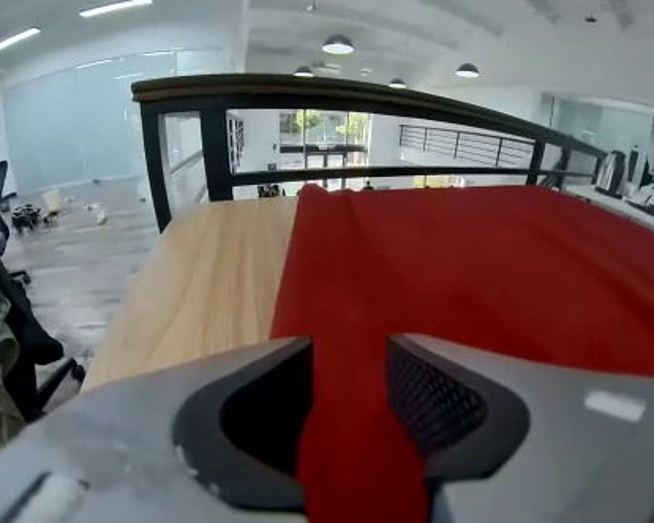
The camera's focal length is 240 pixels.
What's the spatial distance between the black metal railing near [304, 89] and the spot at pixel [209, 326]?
0.520 metres
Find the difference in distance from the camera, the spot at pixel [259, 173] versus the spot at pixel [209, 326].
0.360 metres
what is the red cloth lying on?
the red cloth is lying on the light wood-look table.
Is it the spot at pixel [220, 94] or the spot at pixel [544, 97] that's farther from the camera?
the spot at pixel [544, 97]
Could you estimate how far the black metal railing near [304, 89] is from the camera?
0.459 metres
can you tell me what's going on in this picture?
a gripper is held over a light wood-look table partly covered by a red cloth, with a black railing behind it and a bright open office space around.
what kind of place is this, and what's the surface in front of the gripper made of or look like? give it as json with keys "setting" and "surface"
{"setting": "bright indoor office-like space", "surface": "light wood-look tabletop"}
